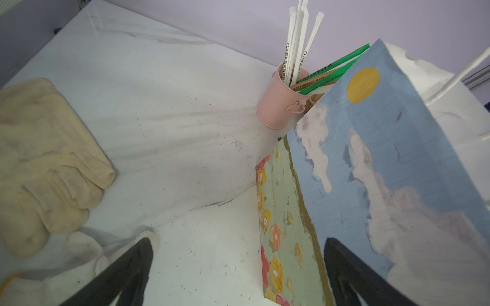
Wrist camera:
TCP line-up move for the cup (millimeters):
right: 92, up: 7
